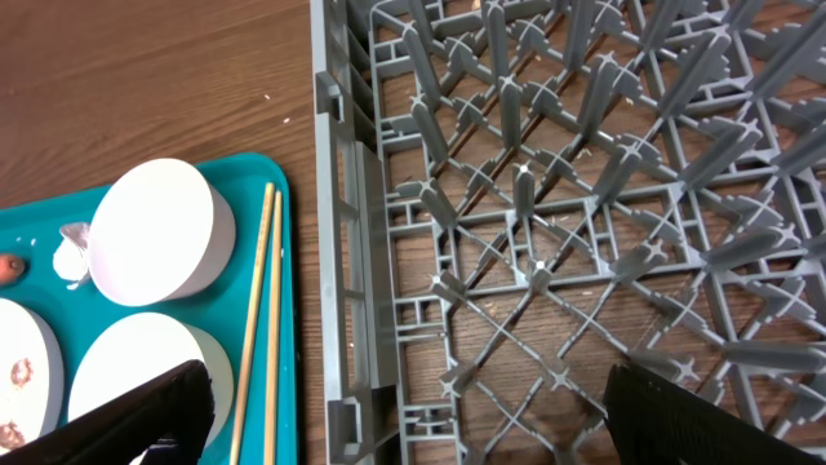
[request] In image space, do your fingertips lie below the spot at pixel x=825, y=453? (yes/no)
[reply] no
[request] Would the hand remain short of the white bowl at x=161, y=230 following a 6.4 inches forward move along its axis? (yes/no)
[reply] yes
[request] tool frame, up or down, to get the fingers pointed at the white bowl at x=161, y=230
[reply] down
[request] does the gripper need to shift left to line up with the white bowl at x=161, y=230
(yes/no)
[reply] yes
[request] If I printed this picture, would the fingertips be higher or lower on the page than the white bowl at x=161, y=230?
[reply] lower
